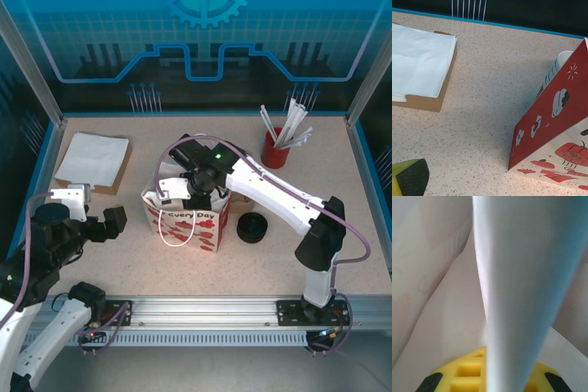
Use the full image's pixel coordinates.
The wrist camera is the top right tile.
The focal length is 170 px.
> Please say distance from gripper finger tip until the brown tray at <426, 103>. Roughly is fine. Write numbers in words.
thirty-three centimetres
